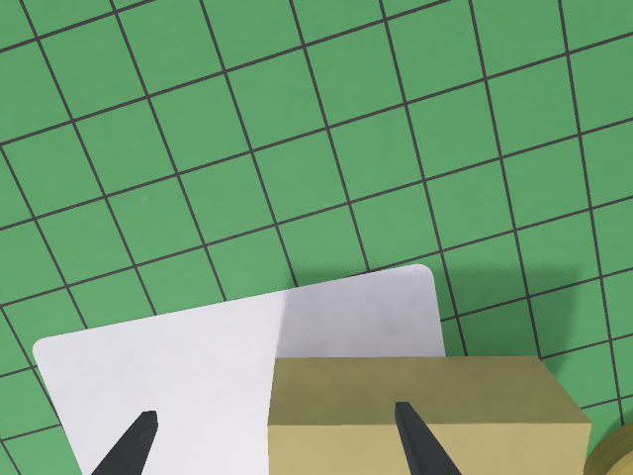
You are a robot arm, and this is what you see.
pixel (577, 91) range from camera:
25.4 centimetres
lens-to-pixel (597, 395) distance:
30.4 centimetres
distance from pixel (390, 217) to the block at (448, 394):
9.4 centimetres
depth of the block at (448, 394):
25.9 centimetres
